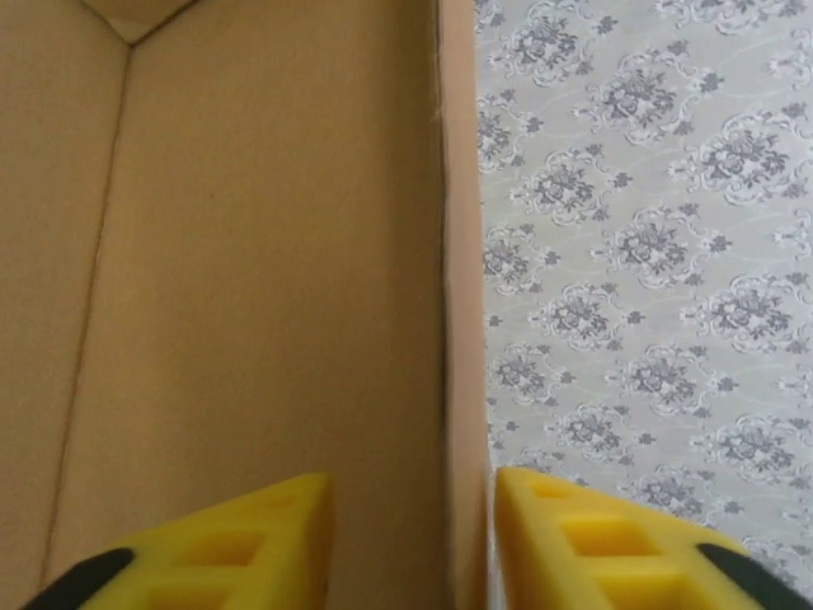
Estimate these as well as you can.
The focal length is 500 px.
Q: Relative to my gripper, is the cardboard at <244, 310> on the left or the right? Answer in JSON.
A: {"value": "left"}
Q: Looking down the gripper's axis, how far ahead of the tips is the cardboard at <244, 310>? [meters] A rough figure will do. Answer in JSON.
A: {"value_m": 0.06}
